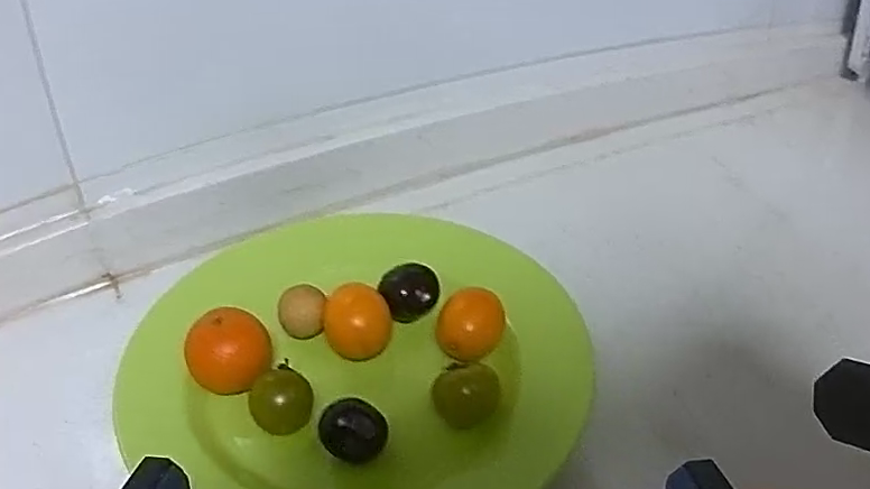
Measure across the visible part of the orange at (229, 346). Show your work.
Actual span: about 4.0 cm
Endpoints: (195, 381), (257, 319)
Span in pixels = sqrt((257 - 195)^2 + (381 - 319)^2) = 88 px
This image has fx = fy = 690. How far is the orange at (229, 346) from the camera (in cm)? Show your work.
Distance = focal length * actual span / span in pixels = 690 * 4.0 / 88 = 31.4 cm
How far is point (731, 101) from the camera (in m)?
0.56
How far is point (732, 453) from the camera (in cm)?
27.9
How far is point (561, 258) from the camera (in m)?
0.39
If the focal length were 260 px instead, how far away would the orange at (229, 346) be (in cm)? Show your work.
Distance = focal length * actual span / span in pixels = 260 * 4.0 / 88 = 11.8 cm
